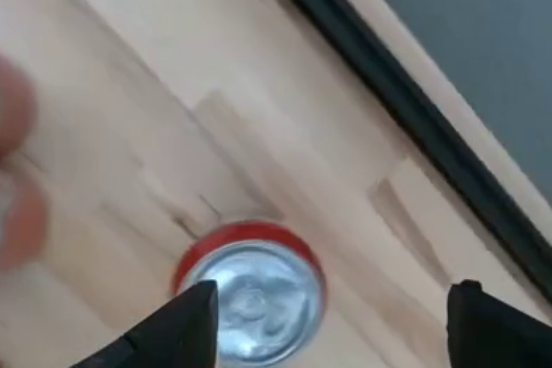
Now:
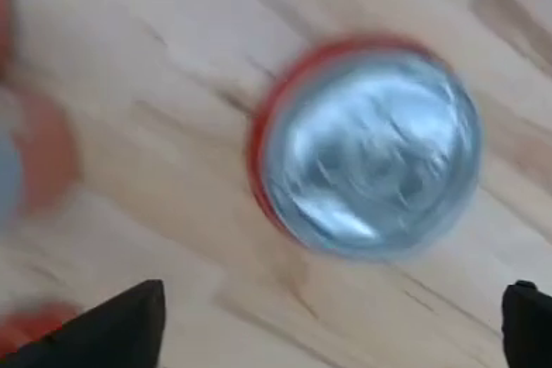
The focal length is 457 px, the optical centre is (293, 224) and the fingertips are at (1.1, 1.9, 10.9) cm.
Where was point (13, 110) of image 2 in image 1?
[6, 192]
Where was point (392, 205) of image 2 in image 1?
[260, 337]
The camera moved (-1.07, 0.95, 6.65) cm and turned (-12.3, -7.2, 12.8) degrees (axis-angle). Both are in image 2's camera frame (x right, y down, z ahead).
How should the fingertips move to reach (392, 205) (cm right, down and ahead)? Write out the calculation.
Match in image 1: (260, 337)
Lens distortion: small
Without the rotation = (260, 337) rotated by (12.3, 7.2, -12.8) degrees = (332, 235)
Disparity in x = 332 - 392 = -60 px
Pixels from centre = 332 - 293 = 39 px
Depth = (focal length × move right - pixels from centre × move ahead) / disparity = (457 × (-1.07) - 39 × 6.65) / (-60) = (-488.99 - 259.35) / (-60) = -748.34 / (-60) = 12.5 cm
Right of the camera = (x - centre x) × depth / focal length = (392 - 293) × 12.5 / 457 = 2.7 cm
Down from the camera = (y - centre y) × depth / focal length = (205 - 224) × 12.5 / 457 = -0.5 cm
From the fingertips = (right, down, depth) - fingertips = (2.7, -0.5, 12.5) - (1.1, 1.9, 10.9) = (1.6, -2.4, 1.6) cm
Between the fingers? no
